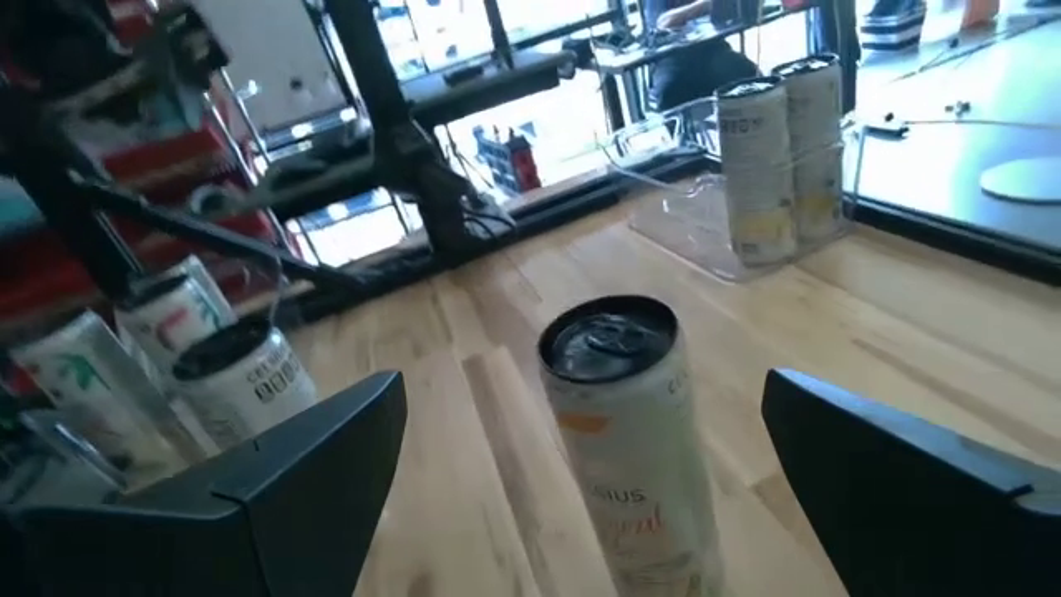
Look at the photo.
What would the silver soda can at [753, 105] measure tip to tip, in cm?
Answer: roughly 16.2 cm
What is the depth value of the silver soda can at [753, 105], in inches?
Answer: roughly 17.0 in
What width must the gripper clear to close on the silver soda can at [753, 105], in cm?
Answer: roughly 5.6 cm
